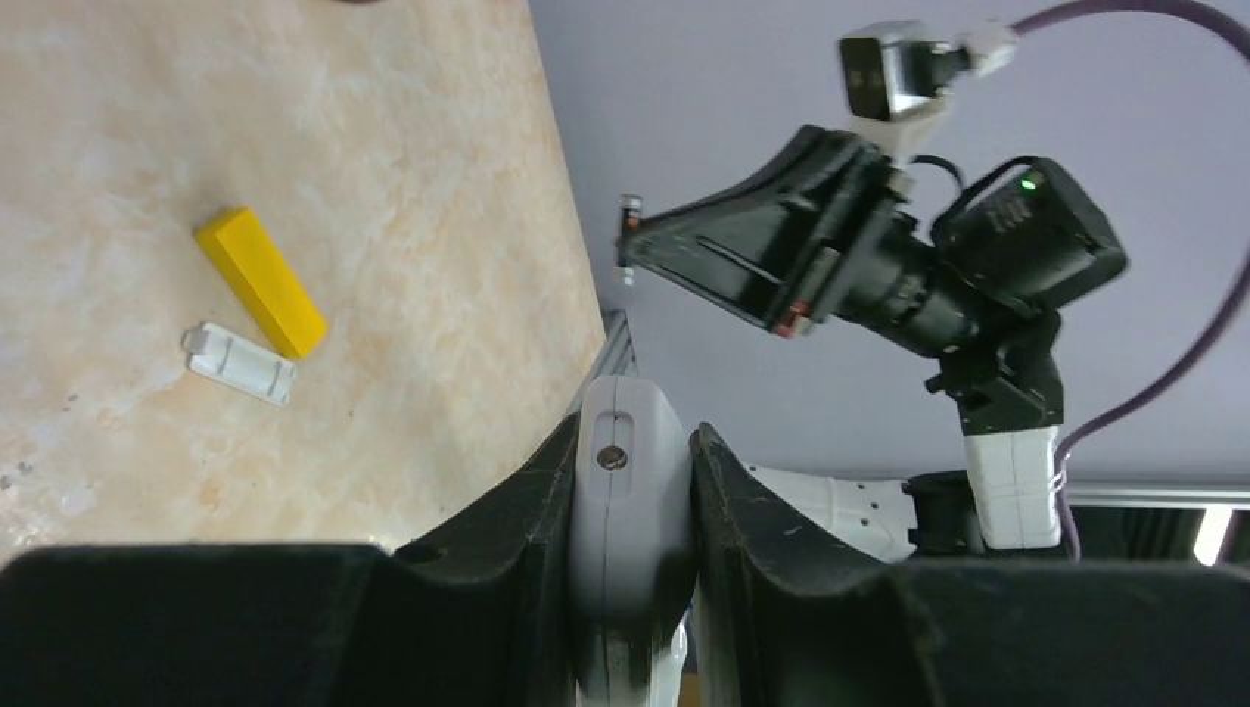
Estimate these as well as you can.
1. Tell me the width of the yellow block in the real world.
Approximately 2.6 cm.
2. How long do you think the yellow block is?
Approximately 7.6 cm.
